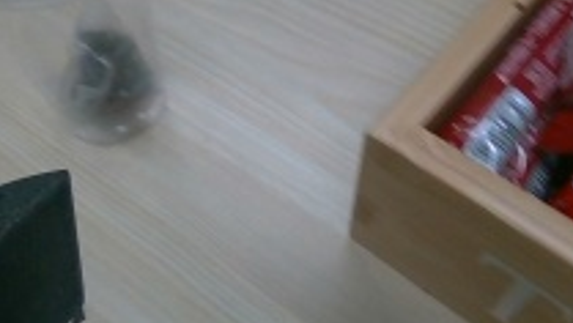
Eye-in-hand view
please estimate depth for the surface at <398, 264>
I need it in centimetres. 23 centimetres
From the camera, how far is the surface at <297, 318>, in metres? 0.23 metres
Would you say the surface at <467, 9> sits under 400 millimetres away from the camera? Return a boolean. True
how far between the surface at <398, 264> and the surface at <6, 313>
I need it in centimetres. 18 centimetres
